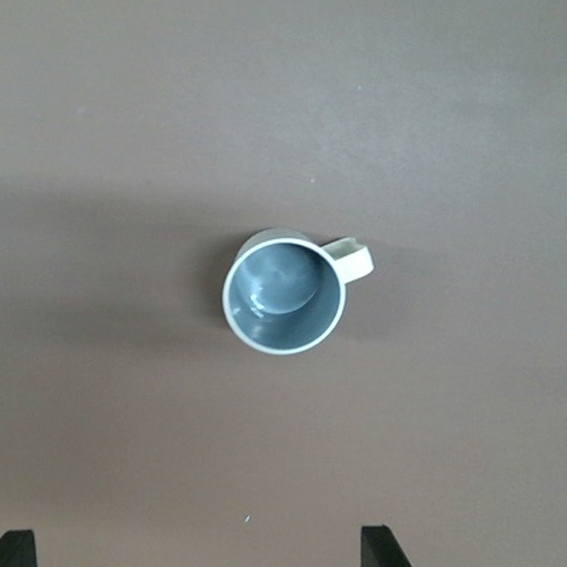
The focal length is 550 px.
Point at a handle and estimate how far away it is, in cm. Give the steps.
Pixel: (352, 258)
Endpoints: (335, 265), (368, 248)
Size in the image = √((368 − 335)² + (265 − 248)²) = 37 px
Real size ≈ 2.7 cm
Depth = focal length × real size ÷ size in the image = 550 × 2.7 ÷ 37 = 40.1 cm
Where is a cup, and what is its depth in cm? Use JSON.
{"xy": [282, 298], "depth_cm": 47.5}
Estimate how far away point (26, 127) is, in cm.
44.4
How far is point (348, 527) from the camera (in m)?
0.546
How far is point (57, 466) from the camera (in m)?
0.538
